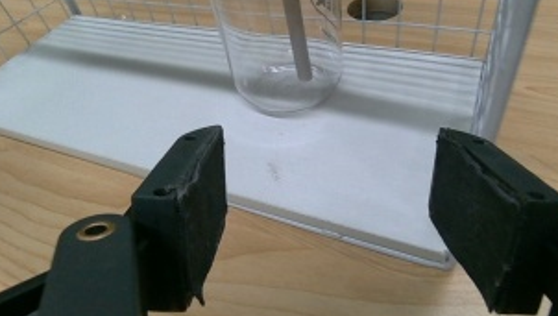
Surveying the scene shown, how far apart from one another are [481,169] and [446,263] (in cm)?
11.6

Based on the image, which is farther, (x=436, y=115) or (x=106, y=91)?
(x=106, y=91)

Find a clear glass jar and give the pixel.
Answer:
(291,41)

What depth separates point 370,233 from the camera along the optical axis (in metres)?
0.190

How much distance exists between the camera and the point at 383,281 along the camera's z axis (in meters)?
0.190

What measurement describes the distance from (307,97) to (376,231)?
9.3cm

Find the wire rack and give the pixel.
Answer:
(516, 24)

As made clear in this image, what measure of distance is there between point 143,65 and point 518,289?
1.010 feet

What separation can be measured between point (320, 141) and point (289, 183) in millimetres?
34

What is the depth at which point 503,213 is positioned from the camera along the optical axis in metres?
0.074

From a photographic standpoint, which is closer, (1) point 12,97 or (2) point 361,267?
(2) point 361,267

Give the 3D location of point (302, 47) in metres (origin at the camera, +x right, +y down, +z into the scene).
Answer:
(0.013, -0.060, 0.215)

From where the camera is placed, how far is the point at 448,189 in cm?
9.6

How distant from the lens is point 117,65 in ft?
1.083

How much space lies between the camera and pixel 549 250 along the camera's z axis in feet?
0.233

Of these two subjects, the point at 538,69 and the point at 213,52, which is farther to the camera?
the point at 213,52

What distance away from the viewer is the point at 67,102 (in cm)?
30.7

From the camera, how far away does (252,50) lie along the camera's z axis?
0.712 feet

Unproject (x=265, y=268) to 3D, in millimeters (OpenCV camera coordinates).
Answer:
(-7, 56, 205)
